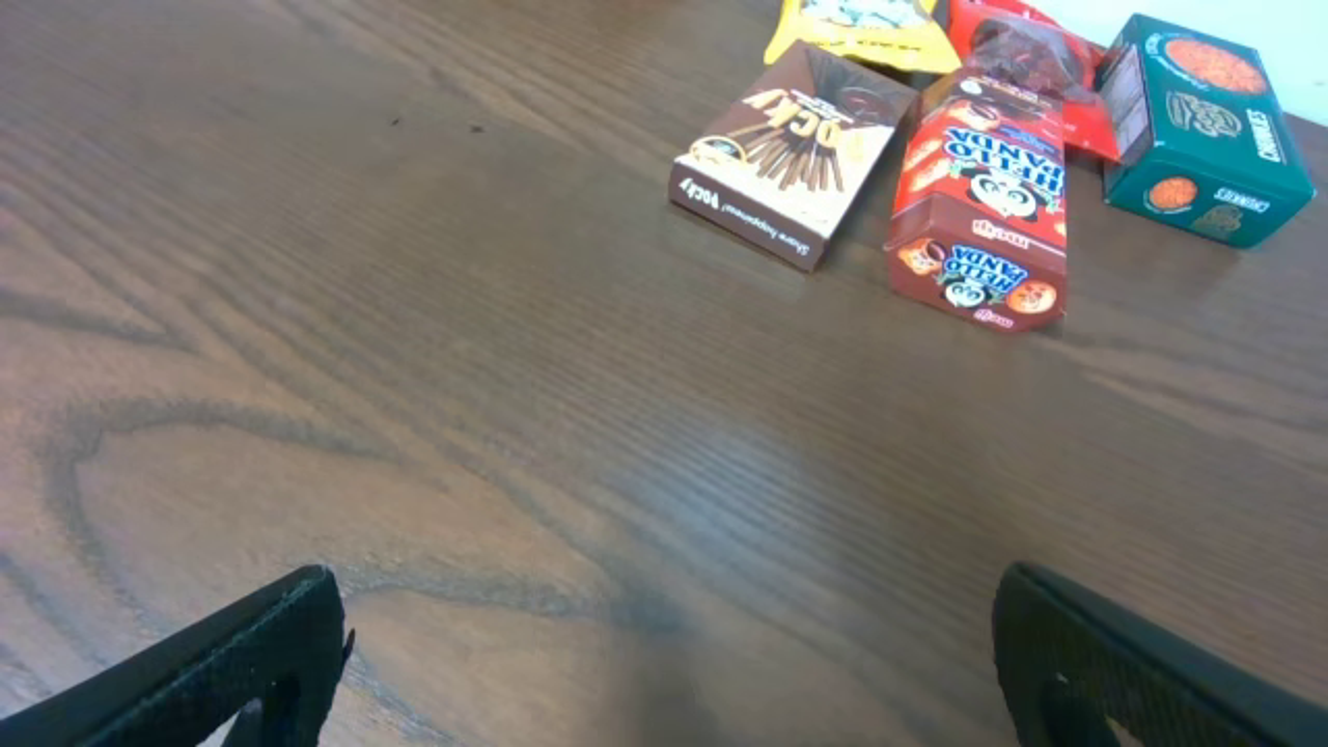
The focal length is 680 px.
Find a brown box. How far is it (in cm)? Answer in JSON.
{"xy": [768, 177], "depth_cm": 29.3}
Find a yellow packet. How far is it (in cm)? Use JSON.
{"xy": [882, 32], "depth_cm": 39.3}
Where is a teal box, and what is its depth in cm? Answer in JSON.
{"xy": [1210, 175], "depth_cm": 33.5}
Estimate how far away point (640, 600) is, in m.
0.20
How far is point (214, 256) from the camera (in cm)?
25.8
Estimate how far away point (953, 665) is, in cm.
20.7
